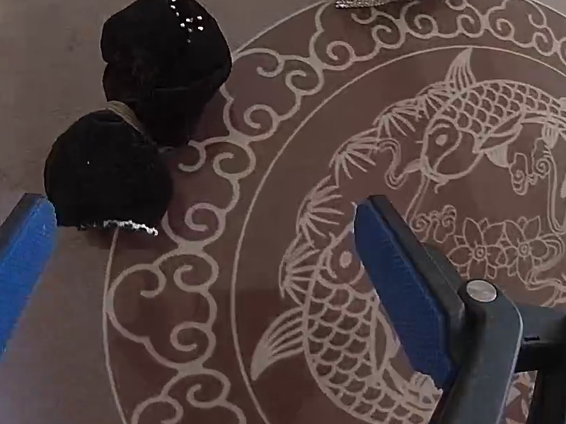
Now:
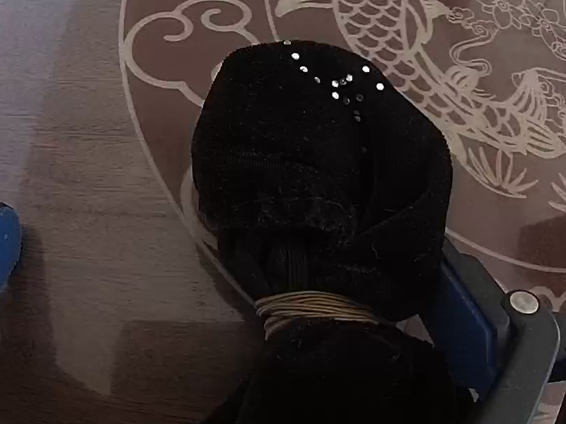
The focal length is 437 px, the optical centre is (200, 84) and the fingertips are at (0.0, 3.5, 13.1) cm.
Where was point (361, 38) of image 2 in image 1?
[332, 377]
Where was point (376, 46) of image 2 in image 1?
[346, 381]
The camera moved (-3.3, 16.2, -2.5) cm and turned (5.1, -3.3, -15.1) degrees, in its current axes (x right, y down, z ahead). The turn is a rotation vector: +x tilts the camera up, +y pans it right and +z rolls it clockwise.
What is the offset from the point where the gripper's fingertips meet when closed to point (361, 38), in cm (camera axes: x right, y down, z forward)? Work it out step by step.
Match in image 1: (332, 377)
Lens distortion: too large to triangulate
Estimated depth ≈ 15.5 cm
Right of the camera ≈ 6.1 cm
Down from the camera ≈ -1.7 cm
Offset = (right, down, depth) - fingertips = (6.1, -1.7, 15.5) - (0.0, 3.5, 13.1) = (6.1, -5.2, 2.4) cm
Between the fingers? no
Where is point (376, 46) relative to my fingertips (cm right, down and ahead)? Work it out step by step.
Match in image 1: (346, 381)
Lens distortion: too large to triangulate
Estimated depth ≈ 15.3 cm
Right of the camera ≈ 6.6 cm
Down from the camera ≈ -1.4 cm
Offset = (right, down, depth) - fingertips = (6.6, -1.4, 15.3) - (0.0, 3.5, 13.1) = (6.6, -4.9, 2.2) cm
Between the fingers? no
